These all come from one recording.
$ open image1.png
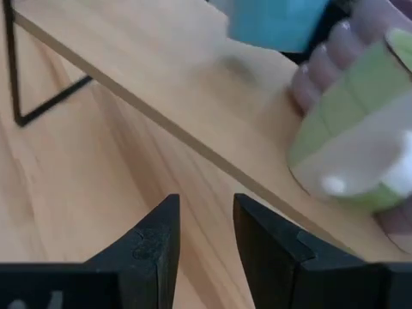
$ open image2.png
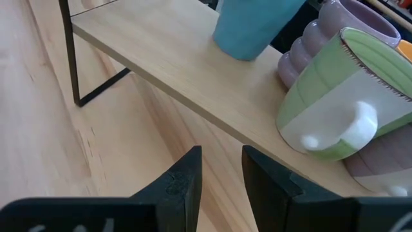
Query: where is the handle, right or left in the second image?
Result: right
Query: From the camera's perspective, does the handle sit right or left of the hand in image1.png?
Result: right
